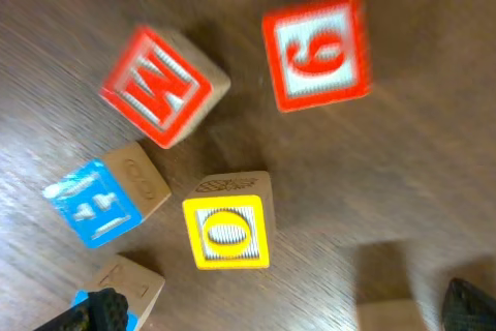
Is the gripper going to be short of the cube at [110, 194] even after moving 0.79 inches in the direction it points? yes
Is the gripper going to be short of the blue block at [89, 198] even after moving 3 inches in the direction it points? no
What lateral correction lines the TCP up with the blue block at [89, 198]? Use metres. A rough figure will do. left: 0.07 metres
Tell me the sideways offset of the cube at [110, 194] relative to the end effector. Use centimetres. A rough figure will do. left: 6 centimetres
